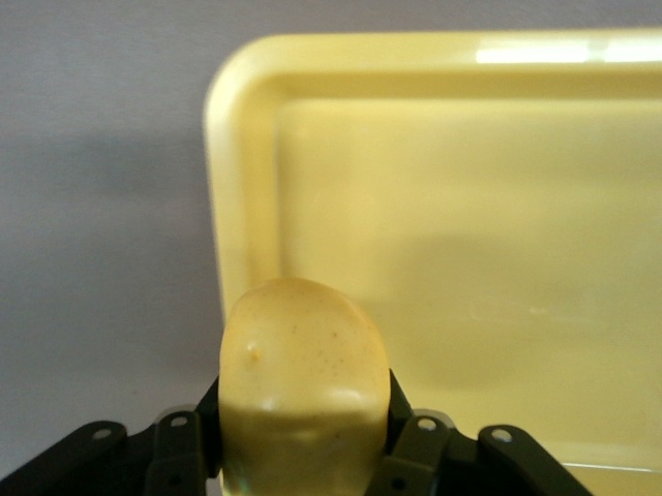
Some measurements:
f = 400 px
Of the spot at pixel <247, 364> and the spot at pixel <133, 73>, the lower depth value goes to the spot at pixel <247, 364>.
The potato located at <305, 393> appears at a camera distance of 10.6 cm.
Between the spot at pixel <414, 465> and the spot at pixel <557, 439>, the object deeper in the scene is the spot at pixel <557, 439>.
